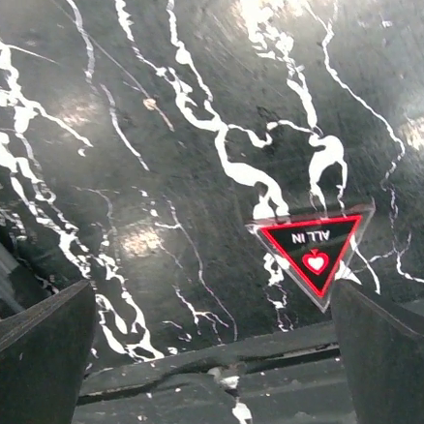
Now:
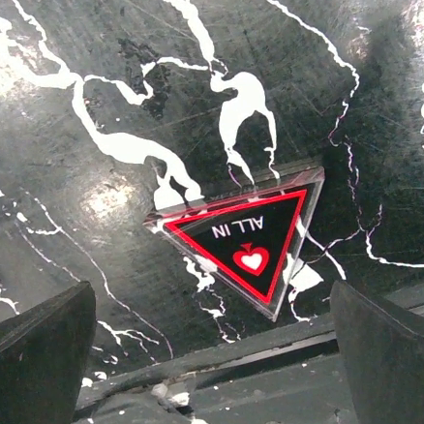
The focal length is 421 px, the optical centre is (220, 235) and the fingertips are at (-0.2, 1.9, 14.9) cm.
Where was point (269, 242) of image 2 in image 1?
[330, 250]
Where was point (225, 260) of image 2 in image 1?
[296, 260]
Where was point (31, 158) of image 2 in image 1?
[175, 172]
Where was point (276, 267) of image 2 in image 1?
[331, 270]
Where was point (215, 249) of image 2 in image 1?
[291, 251]
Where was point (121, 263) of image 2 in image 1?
[217, 256]
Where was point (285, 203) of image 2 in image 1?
[345, 224]
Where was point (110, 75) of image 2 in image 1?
[246, 126]
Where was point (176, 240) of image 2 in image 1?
[264, 242]
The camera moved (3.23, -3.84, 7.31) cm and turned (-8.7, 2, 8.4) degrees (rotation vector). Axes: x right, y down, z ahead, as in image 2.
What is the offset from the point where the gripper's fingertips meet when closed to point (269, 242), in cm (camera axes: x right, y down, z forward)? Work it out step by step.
Same point in image 1: (330, 250)
Lens distortion: small
Without the rotation = (330, 250) rotated by (8.7, -2, -8.4) degrees = (312, 171)
Shift in y = 171 - 242 = -71 px
Pixels from centre = 171 - 235 = -64 px
Depth = (focal length × move down - pixels from centre × move ahead) / shift = (421 × (-3.84) - (-64) × 7.31) / (-71) = (-1616.64 - (-467.84)) / (-71) = -1148.8 / (-71) = 16.2 cm
Right of the camera = (x - centre x) × depth / focal length = (269 - 220) × 16.2 / 421 = 1.9 cm
Down from the camera = (y - centre y) × depth / focal length = (242 - 235) × 16.2 / 421 = 0.3 cm
Offset = (right, down, depth) - fingertips = (1.9, 0.3, 16.2) - (-0.2, 1.9, 14.9) = (2.1, -1.6, 1.3) cm
Is that point where the fingertips would close? no
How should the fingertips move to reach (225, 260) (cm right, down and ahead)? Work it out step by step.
Same point in image 1: (296, 260)
Lens distortion: small
Without the rotation = (296, 260) rotated by (8.7, -2, -8.4) degrees = (279, 186)
Shift in y = 186 - 260 = -74 px
Pixels from centre = 186 - 235 = -49 px
Depth = (focal length × move down - pixels from centre × move ahead) / shift = (421 × (-3.84) - (-49) × 7.31) / (-74) = (-1616.64 - (-358.19)) / (-74) = -1258.45 / (-74) = 17.0 cm
Right of the camera = (x - centre x) × depth / focal length = (225 - 220) × 17.0 / 421 = 0.2 cm
Down from the camera = (y - centre y) × depth / focal length = (260 - 235) × 17.0 / 421 = 1.0 cm
Offset = (right, down, depth) - fingertips = (0.2, 1.0, 17.0) - (-0.2, 1.9, 14.9) = (0.4, -0.9, 2.1) cm
Is that point where the fingertips would close? no
